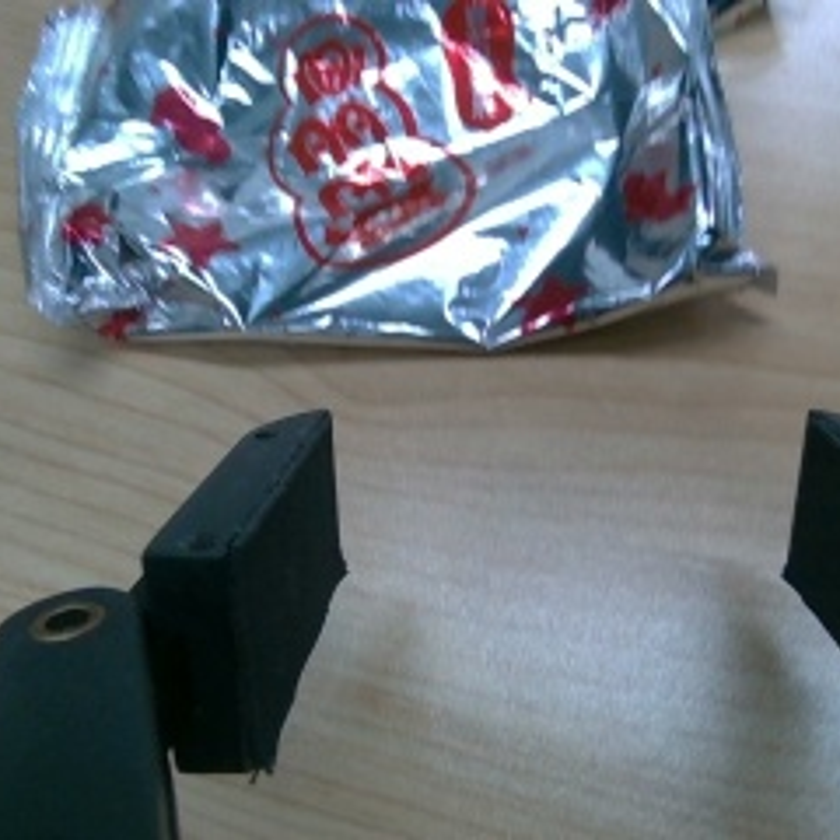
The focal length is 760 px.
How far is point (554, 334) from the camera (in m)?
0.15
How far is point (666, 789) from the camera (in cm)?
10.5
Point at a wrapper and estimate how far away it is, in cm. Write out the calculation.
Pixel: (372, 166)
Endpoints: (19, 175), (740, 175)
Size in pixels = 740 - 19 = 721 px
Real size ≈ 15.2 cm
Depth = focal length × real size / size in pixels = 760 × 15.2 / 721 = 16.0 cm
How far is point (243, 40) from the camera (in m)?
0.17
